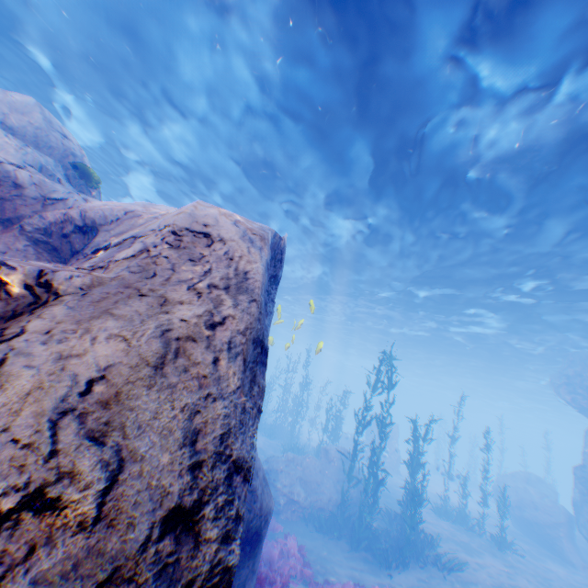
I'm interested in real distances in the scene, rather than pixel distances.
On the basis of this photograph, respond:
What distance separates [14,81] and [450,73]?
17.7 m

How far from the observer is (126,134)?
46.2 ft

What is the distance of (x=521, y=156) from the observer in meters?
9.14

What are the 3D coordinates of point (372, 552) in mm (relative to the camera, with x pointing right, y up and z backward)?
(3165, -10419, -11844)

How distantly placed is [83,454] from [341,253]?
1774 cm

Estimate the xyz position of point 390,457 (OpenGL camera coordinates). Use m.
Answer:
(9.20, -15.63, -28.17)

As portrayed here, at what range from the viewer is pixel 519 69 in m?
7.15

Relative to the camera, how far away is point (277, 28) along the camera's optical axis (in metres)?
7.92

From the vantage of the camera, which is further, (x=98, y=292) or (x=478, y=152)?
(x=478, y=152)

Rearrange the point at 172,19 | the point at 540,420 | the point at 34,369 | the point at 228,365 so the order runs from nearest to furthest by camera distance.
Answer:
the point at 34,369 < the point at 228,365 < the point at 172,19 < the point at 540,420

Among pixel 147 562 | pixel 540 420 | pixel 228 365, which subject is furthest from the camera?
pixel 540 420

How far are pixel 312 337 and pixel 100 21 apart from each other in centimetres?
4161

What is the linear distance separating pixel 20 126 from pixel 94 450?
28.1 ft

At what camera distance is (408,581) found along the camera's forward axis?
10.4 meters

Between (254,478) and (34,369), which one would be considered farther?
(254,478)

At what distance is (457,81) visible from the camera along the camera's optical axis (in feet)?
25.5

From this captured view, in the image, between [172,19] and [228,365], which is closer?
[228,365]

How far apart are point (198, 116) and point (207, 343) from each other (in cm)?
1249

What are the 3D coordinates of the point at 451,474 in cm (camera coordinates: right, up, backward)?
(1080, -1238, -2016)

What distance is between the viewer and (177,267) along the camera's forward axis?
257cm

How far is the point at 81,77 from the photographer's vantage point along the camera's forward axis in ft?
38.2

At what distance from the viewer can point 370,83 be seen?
8492 mm

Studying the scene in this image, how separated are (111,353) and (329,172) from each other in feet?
39.8
